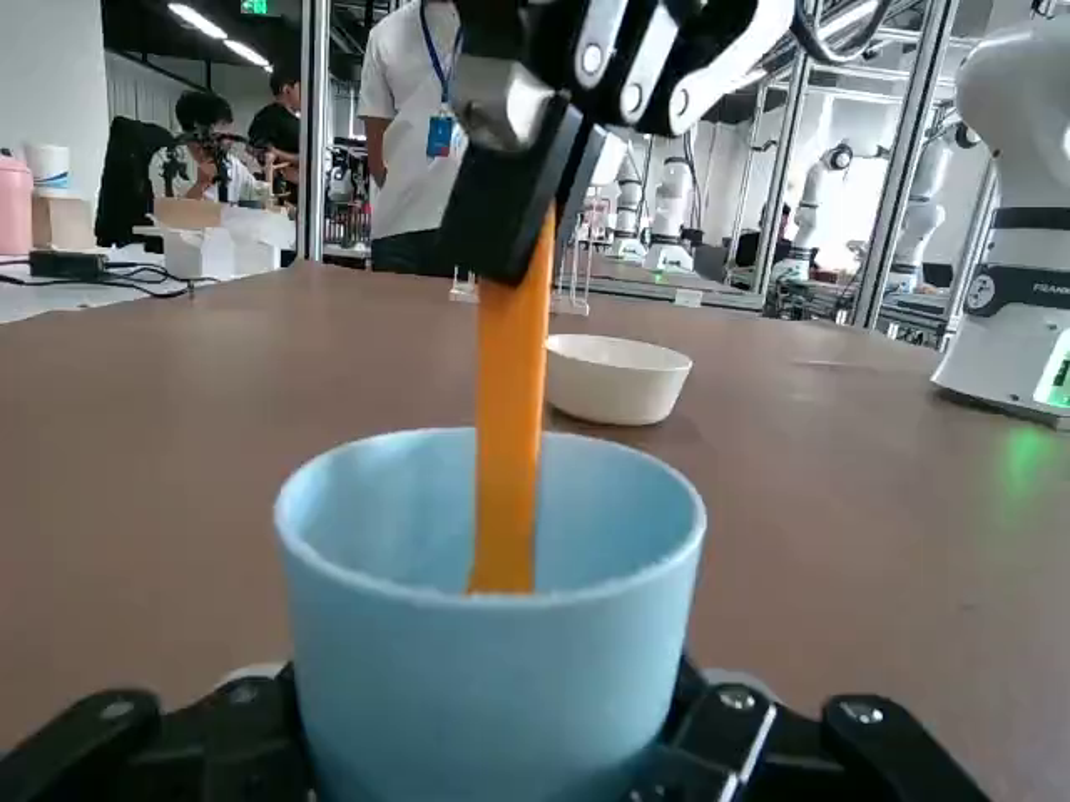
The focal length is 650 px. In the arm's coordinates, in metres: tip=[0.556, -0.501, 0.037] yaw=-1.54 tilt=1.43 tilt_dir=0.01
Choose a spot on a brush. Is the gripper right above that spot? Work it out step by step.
Brush: at (512, 426)
Spot straight below the gripper: (503, 620)
Error right in the picture ≈ -0.002 m
Error up in the picture ≈ -0.020 m (measured parallel to the ground, though from here the point appears above the landing spot)
Picture right, in the arm's axes = (cos(yaw), sin(yaw)) = (cos(-1.54), sin(-1.54)) = (0.031, -1.000)
Picture up, in the arm's axes = (-sin(yaw), cos(yaw)) = (1.000, 0.031)
Move = error right × picture right + error up × picture up = -0.002 × (0.031, -1.000) + (-0.020) × (1.000, 0.031) = (-0.020, 0.001) m
New position = tip + move = (0.556, -0.501) + (-0.020, 0.001) = (0.536, -0.500) m
Distance to move = √((-0.020)² + 0.001²) = 0.02002 m
Lined up (within 0.02 m)? 0.02002 ≥ 0.02, so no
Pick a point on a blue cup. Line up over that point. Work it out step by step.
Blue cup: at (487, 619)
Spot straight below the gripper: (503, 620)
Error right in the picture ≈ -0.001 m
Error up in the picture ≈ -0.072 m
Picture right, in the arm's axes = (cos(yaw), sin(yaw)) = (cos(-1.54), sin(-1.54)) = (0.031, -1.000)
Picture up, in the arm's axes = (-sin(yaw), cos(yaw)) = (1.000, 0.031)
Move = error right × picture right + error up × picture up = -0.001 × (0.031, -1.000) + (-0.072) × (1.000, 0.031) = (-0.072, -0.001) m
New position = tip + move = (0.556, -0.501) + (-0.072, -0.001) = (0.484, -0.502) m
Distance to move = √((-0.072)² + (-0.001)²) = 0.072 m
Lined up already (within 0.02 m)? 0.072 ≥ 0.02, so no
